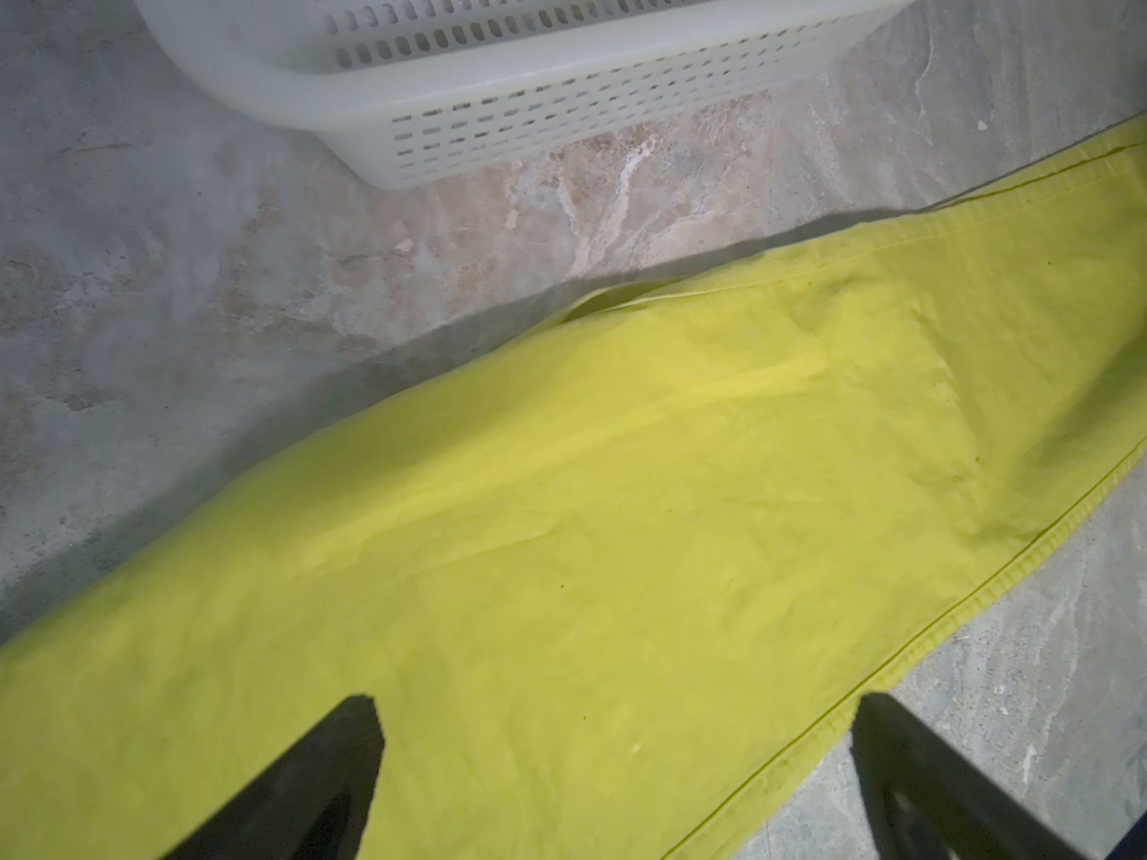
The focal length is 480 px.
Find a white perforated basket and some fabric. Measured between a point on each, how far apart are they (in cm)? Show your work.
White perforated basket: at (435, 87), depth ~ 14.3 cm
Fabric: at (617, 553), depth ~ 24.2 cm
Gap in the image plane ~ 16.2 cm
Depth gap = 24.2 - 14.3 = 9.9 cm
Distance = sqrt(gap in the image plane**2 + depth gap**2) = sqrt(16.2**2 + 9.9**2) = 19.0 cm
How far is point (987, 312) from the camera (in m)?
0.319
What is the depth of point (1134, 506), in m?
0.353
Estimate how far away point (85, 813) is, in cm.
18.4
